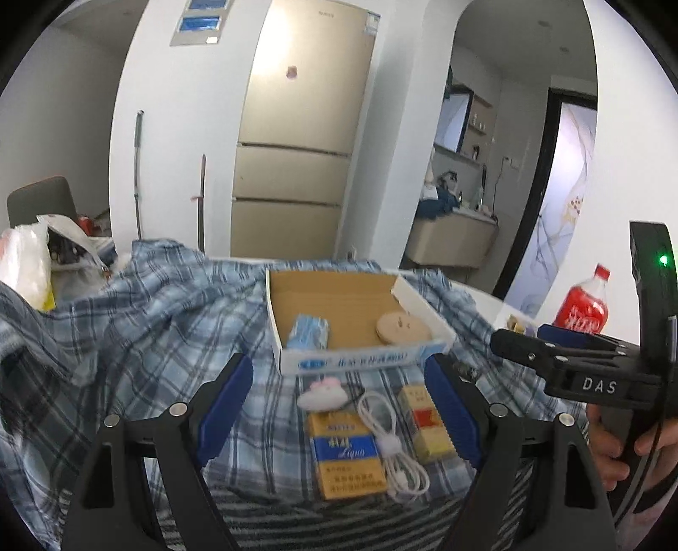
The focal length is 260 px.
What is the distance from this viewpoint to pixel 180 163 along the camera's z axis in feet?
4.068

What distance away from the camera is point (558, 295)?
494mm

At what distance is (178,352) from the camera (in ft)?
0.809

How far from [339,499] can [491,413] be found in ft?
0.499

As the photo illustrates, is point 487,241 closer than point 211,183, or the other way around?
point 211,183

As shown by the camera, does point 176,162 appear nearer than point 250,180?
No

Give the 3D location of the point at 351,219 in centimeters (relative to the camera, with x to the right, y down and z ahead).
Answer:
(8.5, -44.8, 172.8)

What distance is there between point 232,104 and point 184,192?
2.037ft

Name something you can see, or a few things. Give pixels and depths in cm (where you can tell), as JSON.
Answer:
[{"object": "blue-yellow carton", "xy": [345, 449], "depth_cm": 18.8}, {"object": "blue tissue pack", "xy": [309, 333], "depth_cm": 30.0}, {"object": "open cardboard box", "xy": [352, 363], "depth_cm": 28.7}, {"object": "small pink-white soft toy", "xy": [322, 392], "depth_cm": 21.8}, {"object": "blue plaid cloth", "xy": [148, 339], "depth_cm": 24.4}, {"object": "plastic bag", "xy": [26, 263]}]

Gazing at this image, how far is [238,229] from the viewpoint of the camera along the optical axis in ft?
3.664

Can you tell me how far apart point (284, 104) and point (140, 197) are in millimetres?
1113

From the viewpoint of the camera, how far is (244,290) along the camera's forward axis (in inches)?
16.07

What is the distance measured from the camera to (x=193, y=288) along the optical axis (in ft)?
1.162

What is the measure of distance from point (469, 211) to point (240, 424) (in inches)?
72.63

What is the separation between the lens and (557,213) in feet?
4.481

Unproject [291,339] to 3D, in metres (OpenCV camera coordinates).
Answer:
(-0.055, 0.063, 0.296)

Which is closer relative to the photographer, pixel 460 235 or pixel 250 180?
pixel 250 180

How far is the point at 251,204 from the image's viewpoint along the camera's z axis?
1078 mm
